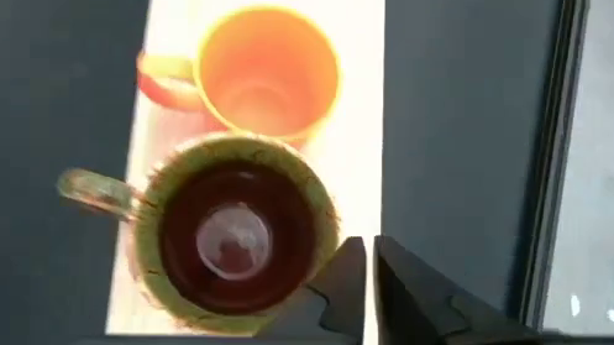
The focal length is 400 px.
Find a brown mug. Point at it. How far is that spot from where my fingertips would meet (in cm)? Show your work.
Where the fingertips would meet: pixel (368, 251), depth ≈ 10.9 cm
Brown mug: pixel (234, 238), depth ≈ 27.2 cm
Ahead = object depth - fingertip depth = 27.2 - 10.9 = 16.3 cm
Right of the fingertips ≈ -7.5 cm
Down from the fingertips ≈ 1.9 cm
Distance = sqrt(ahead^2 + right^2 + down^2) = sqrt(16.3^2 + (-7.5)^2 + 1.9^2) = 18.0 cm
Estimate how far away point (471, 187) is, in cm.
41.0
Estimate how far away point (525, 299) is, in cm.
39.9
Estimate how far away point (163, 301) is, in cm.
18.1
